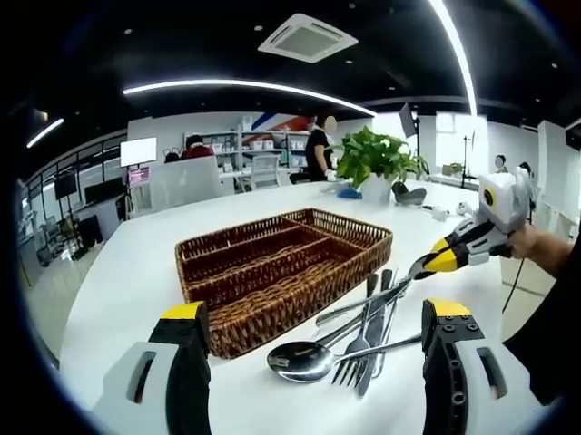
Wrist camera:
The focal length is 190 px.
Tell me the distance between the camera and the point at [263, 142].
12.1 ft.

The point at [219, 78] closer than the point at [284, 116]? Write 1 for yes and 0 for no.
1

Where along the depth axis is the point at [190, 91], counting from the camera?
8.1 ft.

Along the viewing direction, how far away is the point at [227, 178]?
8.6 ft.

